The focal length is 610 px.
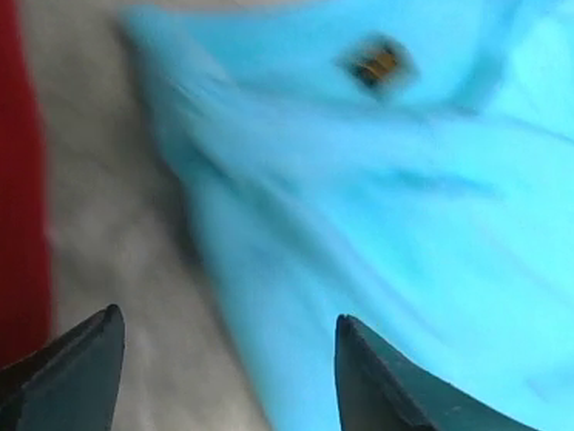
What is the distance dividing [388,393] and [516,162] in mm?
180

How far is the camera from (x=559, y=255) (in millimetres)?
288

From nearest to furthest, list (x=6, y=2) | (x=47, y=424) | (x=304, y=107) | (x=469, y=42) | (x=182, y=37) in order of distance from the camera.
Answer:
(x=47, y=424) → (x=6, y=2) → (x=182, y=37) → (x=304, y=107) → (x=469, y=42)

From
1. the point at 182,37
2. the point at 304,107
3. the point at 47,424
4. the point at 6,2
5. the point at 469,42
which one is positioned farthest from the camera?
the point at 469,42

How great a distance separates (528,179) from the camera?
25.8 centimetres

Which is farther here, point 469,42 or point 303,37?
point 469,42

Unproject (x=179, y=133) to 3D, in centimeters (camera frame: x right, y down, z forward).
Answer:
(-3.1, -2.3, 17.2)

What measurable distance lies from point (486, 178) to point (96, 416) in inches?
7.01

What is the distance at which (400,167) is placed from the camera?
0.212m

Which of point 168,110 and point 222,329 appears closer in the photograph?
point 168,110

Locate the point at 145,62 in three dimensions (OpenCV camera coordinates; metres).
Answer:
(-0.039, -0.041, 0.165)

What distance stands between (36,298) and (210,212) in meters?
0.057

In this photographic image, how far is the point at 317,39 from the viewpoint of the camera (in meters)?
0.193

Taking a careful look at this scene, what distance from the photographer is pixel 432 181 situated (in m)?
0.225

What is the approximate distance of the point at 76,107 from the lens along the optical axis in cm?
16.0

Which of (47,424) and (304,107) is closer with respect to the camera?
(47,424)

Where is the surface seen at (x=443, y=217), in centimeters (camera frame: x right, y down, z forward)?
(6.0, 0.1, 23.7)

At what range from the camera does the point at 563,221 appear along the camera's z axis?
0.283 metres

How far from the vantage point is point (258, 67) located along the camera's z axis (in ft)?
0.604

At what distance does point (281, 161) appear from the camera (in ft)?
0.611

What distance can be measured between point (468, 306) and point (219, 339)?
115 millimetres

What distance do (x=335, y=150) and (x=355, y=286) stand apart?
0.164 ft

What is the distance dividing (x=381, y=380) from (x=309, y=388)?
0.425ft
